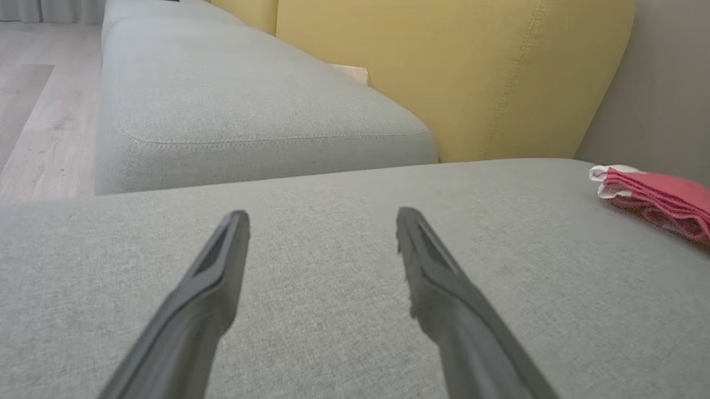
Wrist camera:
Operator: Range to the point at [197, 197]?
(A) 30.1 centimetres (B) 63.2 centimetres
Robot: (A)
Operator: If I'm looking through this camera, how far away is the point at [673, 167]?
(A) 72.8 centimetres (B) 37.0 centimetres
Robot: (A)
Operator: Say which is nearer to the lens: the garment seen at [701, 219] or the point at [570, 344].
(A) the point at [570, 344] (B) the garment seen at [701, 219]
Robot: (A)
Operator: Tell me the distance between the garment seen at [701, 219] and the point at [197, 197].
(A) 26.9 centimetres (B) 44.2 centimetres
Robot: (B)
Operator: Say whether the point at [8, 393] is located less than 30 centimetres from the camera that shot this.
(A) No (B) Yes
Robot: (B)
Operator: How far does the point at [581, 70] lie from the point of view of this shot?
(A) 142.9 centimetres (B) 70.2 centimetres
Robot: (B)
